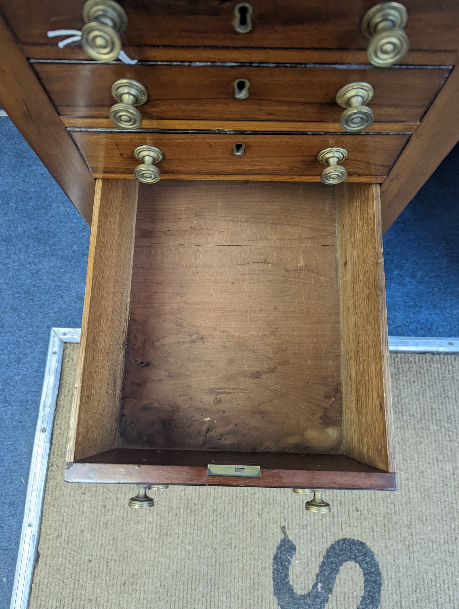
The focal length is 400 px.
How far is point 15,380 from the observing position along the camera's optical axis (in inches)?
50.8

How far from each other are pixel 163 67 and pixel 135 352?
58 cm

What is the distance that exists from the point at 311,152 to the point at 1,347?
115 cm

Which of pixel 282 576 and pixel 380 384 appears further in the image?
pixel 282 576

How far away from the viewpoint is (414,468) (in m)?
1.20

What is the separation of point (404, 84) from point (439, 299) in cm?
95

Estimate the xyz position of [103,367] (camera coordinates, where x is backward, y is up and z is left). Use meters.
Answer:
(-0.79, -0.12, 0.25)

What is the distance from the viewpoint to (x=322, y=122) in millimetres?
617

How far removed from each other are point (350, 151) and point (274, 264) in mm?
331

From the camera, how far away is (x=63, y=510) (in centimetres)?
119

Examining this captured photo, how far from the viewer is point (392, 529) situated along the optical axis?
3.82ft

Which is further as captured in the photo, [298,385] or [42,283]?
[42,283]

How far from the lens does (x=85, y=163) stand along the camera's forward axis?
752 millimetres

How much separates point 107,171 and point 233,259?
1.13 feet

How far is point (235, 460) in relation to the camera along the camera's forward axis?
0.71 meters

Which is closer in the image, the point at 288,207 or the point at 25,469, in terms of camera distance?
the point at 288,207

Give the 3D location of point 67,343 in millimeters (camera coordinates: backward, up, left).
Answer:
(-1295, -126, 520)

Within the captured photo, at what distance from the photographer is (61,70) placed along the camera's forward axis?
539 mm

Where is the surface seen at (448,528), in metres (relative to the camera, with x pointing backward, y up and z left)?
(-1.17, -0.65, -0.63)

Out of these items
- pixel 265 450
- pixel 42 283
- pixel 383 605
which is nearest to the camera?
pixel 265 450

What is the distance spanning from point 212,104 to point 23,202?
107cm

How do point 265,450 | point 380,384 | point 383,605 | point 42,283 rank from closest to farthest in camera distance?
point 380,384 → point 265,450 → point 383,605 → point 42,283

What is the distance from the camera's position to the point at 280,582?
3.73 ft
